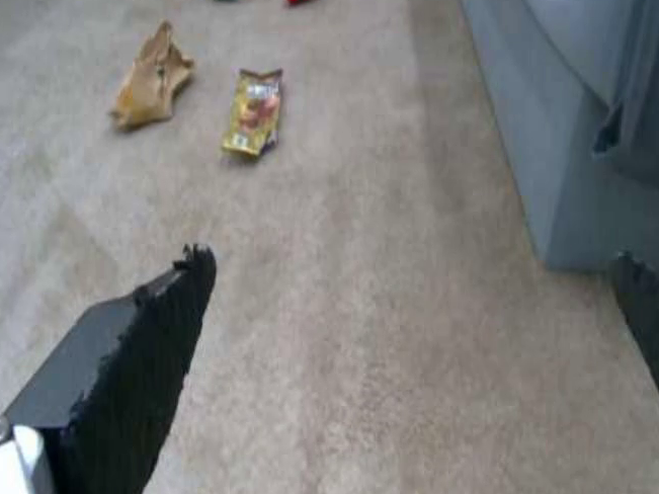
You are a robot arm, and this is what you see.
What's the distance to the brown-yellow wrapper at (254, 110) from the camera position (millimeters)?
815 mm
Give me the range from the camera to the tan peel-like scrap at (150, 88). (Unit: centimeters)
82.3 cm
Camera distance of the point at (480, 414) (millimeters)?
441 mm
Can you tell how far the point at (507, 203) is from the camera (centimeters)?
63.6 cm
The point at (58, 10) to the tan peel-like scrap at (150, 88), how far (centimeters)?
51.0 cm
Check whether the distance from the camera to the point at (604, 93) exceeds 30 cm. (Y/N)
Y
